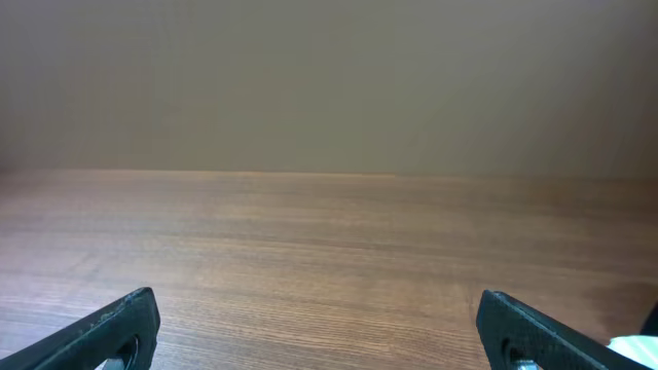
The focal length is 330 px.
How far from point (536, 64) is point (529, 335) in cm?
54.1

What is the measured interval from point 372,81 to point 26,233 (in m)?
0.592

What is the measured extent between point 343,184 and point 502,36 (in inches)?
13.06

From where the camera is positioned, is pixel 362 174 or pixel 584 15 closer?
pixel 584 15

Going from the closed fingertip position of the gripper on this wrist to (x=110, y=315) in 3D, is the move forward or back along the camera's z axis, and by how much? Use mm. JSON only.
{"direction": "back", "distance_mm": 21}

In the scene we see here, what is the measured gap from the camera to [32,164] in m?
0.782

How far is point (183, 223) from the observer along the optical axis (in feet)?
1.658

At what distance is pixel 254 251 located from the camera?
431 mm

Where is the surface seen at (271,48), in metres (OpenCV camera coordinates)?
(-0.090, -0.226, 0.556)

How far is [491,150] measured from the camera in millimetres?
566

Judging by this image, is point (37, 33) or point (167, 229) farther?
point (37, 33)

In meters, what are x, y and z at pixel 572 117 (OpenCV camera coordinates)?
(0.386, -0.104, 0.518)

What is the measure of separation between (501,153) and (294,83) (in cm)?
37.3

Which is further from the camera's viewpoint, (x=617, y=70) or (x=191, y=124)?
(x=191, y=124)

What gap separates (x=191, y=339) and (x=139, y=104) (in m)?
0.518

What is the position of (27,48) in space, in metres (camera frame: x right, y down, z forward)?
(-0.581, -0.263, 0.644)

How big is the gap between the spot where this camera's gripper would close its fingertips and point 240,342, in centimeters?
25.0

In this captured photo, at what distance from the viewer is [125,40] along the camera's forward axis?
597mm

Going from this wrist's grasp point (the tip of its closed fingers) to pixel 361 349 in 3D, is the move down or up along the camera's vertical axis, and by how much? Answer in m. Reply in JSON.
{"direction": "down", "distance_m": 0.111}

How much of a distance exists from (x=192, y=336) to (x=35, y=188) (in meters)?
0.593

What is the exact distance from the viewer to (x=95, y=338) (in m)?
0.068

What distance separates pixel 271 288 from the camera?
36.8 cm

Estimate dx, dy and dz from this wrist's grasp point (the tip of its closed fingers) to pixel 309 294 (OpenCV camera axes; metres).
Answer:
(-0.017, 0.083, 0.261)

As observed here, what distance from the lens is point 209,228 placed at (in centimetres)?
48.8

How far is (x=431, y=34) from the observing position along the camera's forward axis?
501 millimetres
